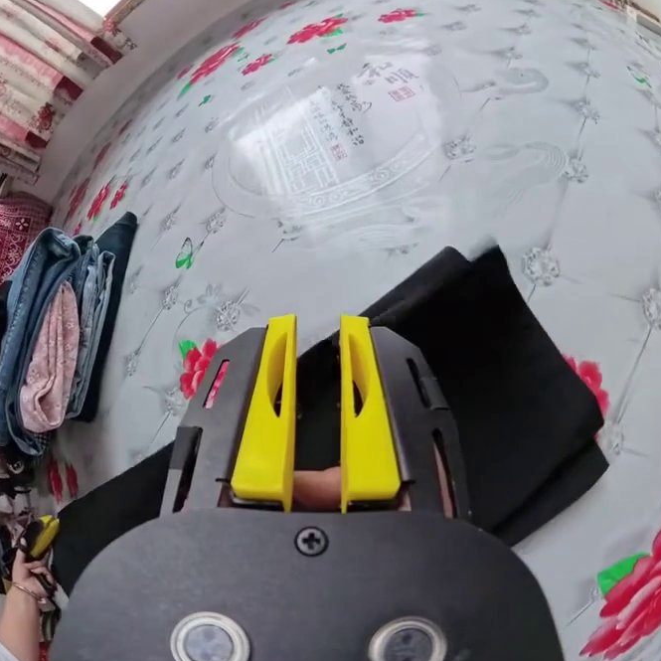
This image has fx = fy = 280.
Q: The surface at (509, 517) and the surface at (173, 182): which one is nearer to the camera?
A. the surface at (173, 182)
B. the surface at (509, 517)
A: B.
Q: How much distance lies between the surface at (220, 154) and the surface at (231, 78), point to point?
A. 31.7 cm
B. 17.1 cm
A: A.
Q: Now find how far the surface at (396, 178) is from the surface at (493, 176).
A. 4.9 cm
B. 16.8 cm
C. 2.7 cm
D. 9.1 cm
A: D.
Q: The surface at (173, 182) is how far from the surface at (509, 517)?
A. 130.1 cm
B. 28.4 cm
C. 60.8 cm
A: C.
Q: Which is the more faraway one, the surface at (220, 154) or the surface at (183, 85)?
A. the surface at (220, 154)
B. the surface at (183, 85)
A: B.
